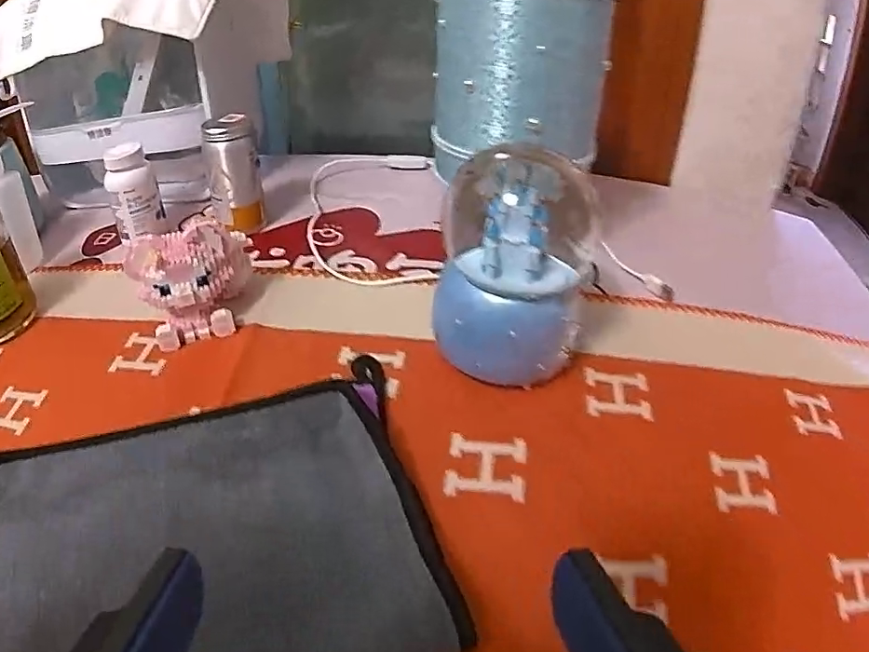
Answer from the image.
In relation to the blue snow globe at pixel <522, 210>, is the pink brick toy at pixel <190, 268> right or left in the image?
left
Is the blue snow globe at pixel <522, 210> slimmer than 40mm?
no
